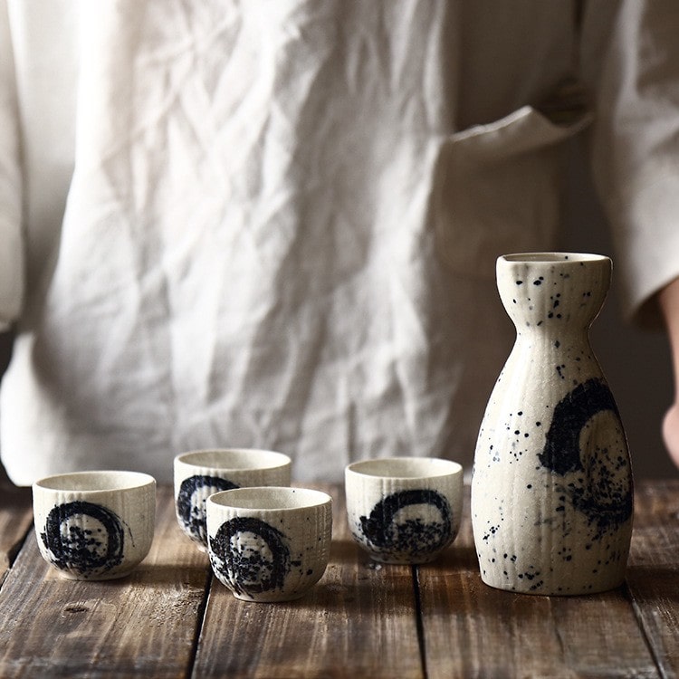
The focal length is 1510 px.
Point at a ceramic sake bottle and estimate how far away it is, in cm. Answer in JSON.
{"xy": [553, 440], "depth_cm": 63.2}
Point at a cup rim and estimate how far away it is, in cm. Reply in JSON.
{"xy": [269, 499], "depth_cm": 67.0}
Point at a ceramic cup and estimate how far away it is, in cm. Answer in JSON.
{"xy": [269, 540], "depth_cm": 62.8}
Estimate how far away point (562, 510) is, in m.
0.631
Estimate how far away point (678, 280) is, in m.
0.869
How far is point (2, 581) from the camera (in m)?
0.669
